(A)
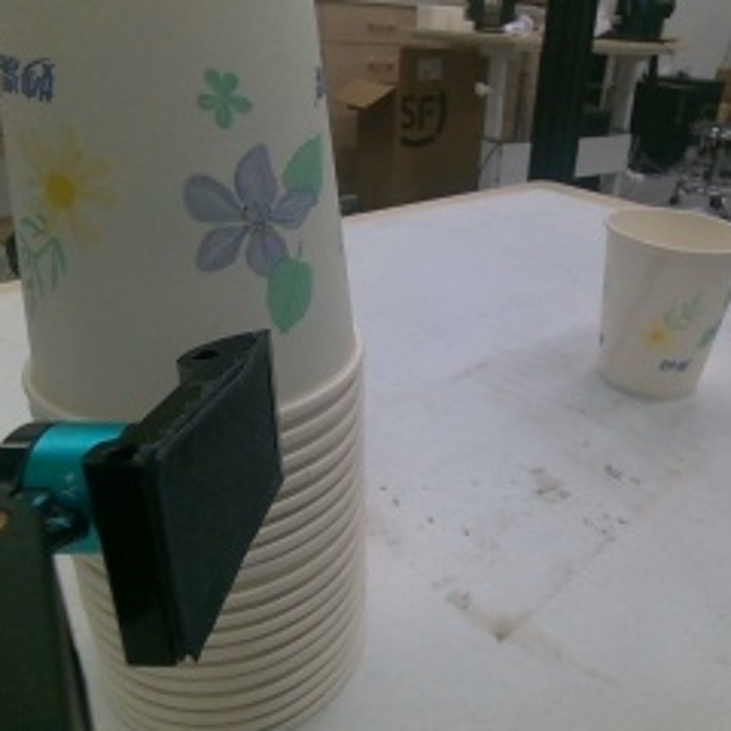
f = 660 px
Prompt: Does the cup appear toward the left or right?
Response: Right

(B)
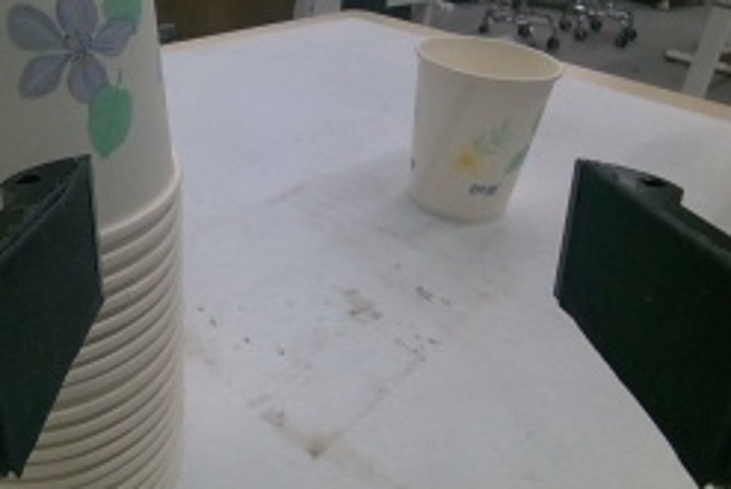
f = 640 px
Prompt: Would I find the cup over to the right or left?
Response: Right

